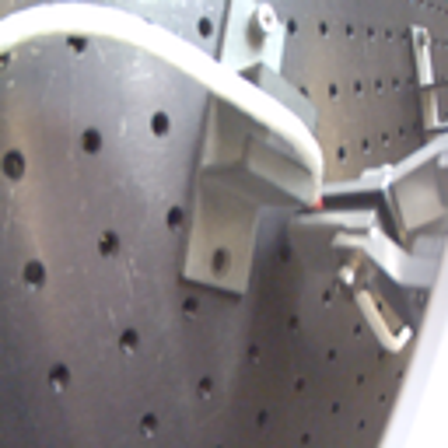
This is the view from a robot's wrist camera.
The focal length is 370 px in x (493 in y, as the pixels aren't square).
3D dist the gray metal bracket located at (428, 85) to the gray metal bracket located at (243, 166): 19.8 centimeters
